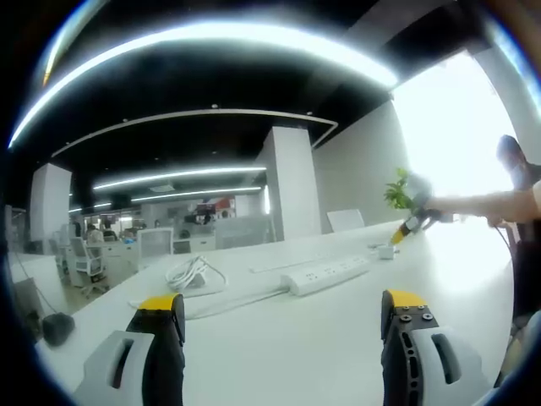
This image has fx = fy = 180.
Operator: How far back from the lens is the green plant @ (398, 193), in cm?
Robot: 83.0 centimeters from the camera.
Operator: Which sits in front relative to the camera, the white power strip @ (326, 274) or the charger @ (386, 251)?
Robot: The white power strip is closest.
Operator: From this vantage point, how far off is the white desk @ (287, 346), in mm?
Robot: 170 millimeters from the camera.
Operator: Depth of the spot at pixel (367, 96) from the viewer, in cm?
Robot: Depth: 210.3 centimeters.
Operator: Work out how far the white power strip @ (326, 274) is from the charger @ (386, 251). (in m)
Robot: 0.226 meters or so.
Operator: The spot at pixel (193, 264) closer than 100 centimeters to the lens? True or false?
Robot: True
